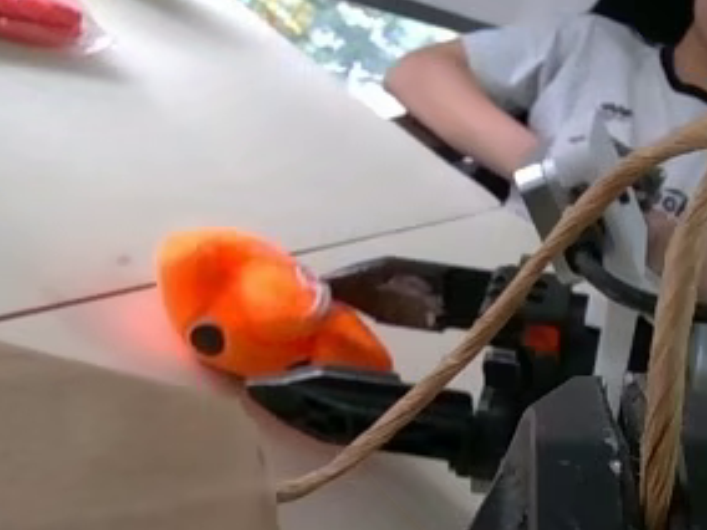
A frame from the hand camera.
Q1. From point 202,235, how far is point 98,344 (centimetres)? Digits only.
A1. 5.5

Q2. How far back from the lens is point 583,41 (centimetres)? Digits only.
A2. 116.4

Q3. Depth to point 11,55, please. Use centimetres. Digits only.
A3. 55.4

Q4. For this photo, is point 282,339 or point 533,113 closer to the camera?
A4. point 282,339

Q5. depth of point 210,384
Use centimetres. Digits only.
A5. 37.5

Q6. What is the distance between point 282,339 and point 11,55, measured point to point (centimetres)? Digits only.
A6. 28.0

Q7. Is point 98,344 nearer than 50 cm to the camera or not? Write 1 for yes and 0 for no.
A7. 1

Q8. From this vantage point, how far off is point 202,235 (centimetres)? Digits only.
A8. 38.2

